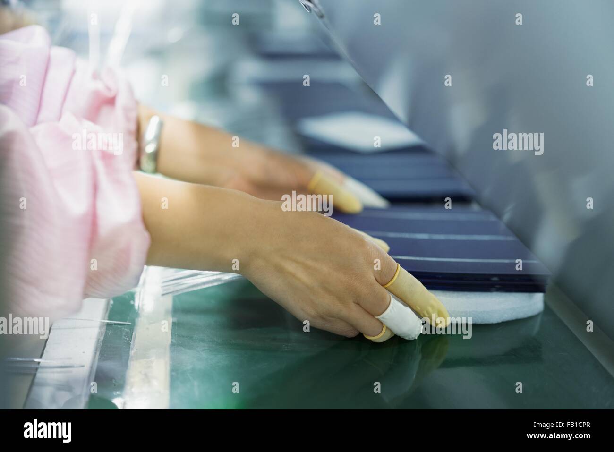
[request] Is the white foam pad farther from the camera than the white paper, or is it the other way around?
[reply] the white paper
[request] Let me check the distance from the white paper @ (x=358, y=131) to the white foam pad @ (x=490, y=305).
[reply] 370 millimeters
